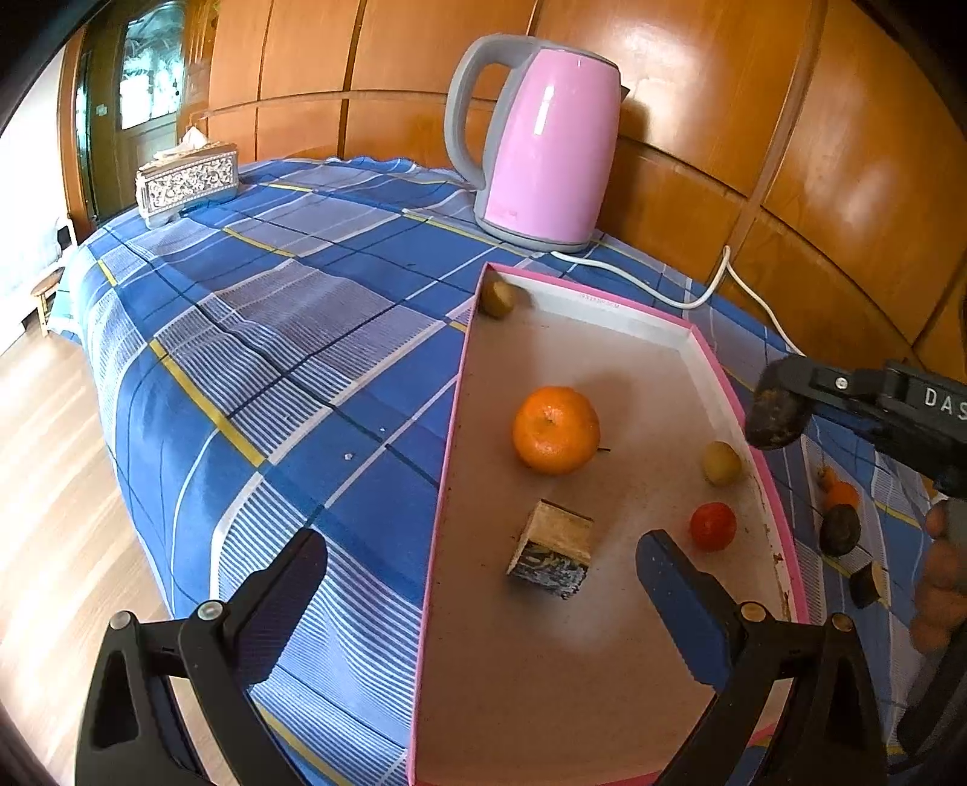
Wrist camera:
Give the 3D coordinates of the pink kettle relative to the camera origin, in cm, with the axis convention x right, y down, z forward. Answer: (6.5, -27.5, 29.1)
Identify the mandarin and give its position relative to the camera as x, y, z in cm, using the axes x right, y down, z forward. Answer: (3.3, 0.4, 15.9)
